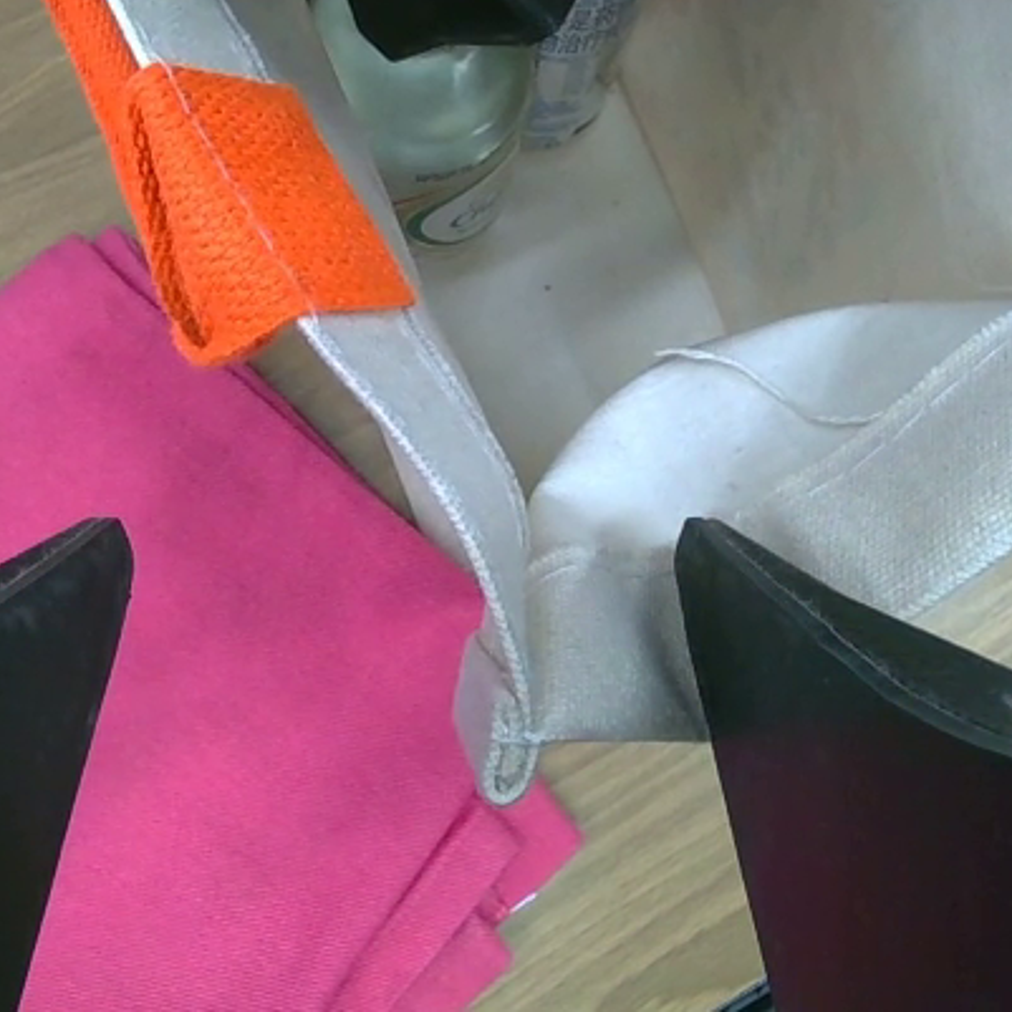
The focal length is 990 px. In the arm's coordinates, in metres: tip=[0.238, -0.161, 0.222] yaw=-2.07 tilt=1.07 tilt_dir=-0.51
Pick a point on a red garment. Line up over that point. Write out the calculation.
Red garment: pixel (286, 846)
Going straight down, the gripper lands at: (412, 580)
Gap right in the picture ≈ -0.040 m
Gap up in the picture ≈ -0.084 m
Picture right, in the arm's axes = (cos(yaw), sin(yaw)) = (cos(-2.07), sin(-2.07)) = (-0.479, -0.878)
Picture up, in the arm's axes = (-sin(yaw), cos(yaw)) = (0.878, -0.479)
Move = gap right · picture right + gap up · picture up = -0.040 · (-0.479, -0.878) + (-0.084) · (0.878, -0.479) = (-0.055, 0.075) m
New position = tip + move = (0.238, -0.161) + (-0.055, 0.075) = (0.183, -0.086) m
Distance to move = √((-0.055)² + 0.075²) = 0.093 m
Lined up before moving (within 0.02 m)? 0.093 ≥ 0.02, so no
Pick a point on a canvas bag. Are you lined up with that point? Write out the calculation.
Canvas bag: pixel (879, 92)
Going straight down, the gripper lands at: (412, 580)
Gap right in the picture ≈ 0.114 m
Gap up in the picture ≈ 0.112 m
Picture right, in the arm's axes = (cos(yaw), sin(yaw)) = (cos(-2.07), sin(-2.07)) = (-0.479, -0.878)
Picture up, in the arm's axes = (-sin(yaw), cos(yaw)) = (0.878, -0.479)
Move = gap right · picture right + gap up · picture up = 0.114 · (-0.479, -0.878) + 0.112 · (0.878, -0.479) = (0.044, -0.154) m
New position = tip + move = (0.238, -0.161) + (0.044, -0.154) = (0.282, -0.315) m
Distance to move = √(0.044² + (-0.154)²) = 0.160 m
Lined up (within 0.02 m)? 0.160 ≥ 0.02, so no
